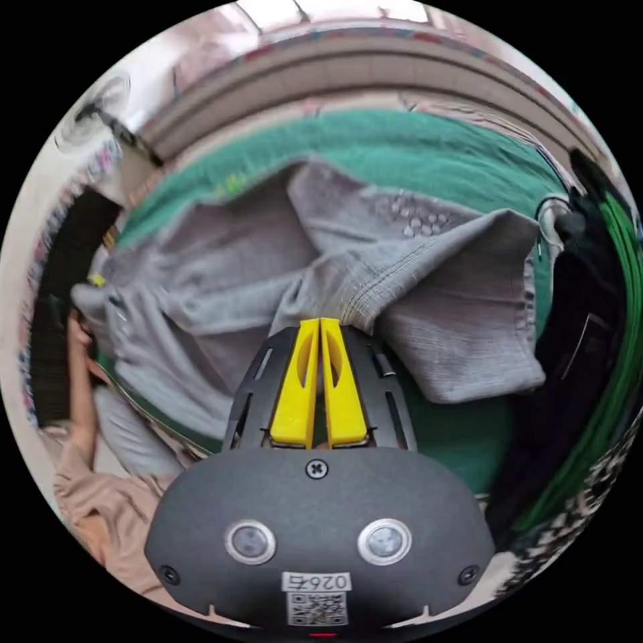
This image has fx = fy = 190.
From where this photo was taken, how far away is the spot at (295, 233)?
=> 24.0 cm.
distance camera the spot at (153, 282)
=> 27.5 cm.
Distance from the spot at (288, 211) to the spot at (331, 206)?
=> 7.8 cm.
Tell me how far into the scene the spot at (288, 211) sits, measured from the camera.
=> 24.5 cm.
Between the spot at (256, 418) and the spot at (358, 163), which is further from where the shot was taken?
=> The spot at (358, 163).
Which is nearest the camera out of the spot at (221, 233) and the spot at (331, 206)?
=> The spot at (331, 206).
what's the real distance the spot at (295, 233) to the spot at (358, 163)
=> 17.2 cm.
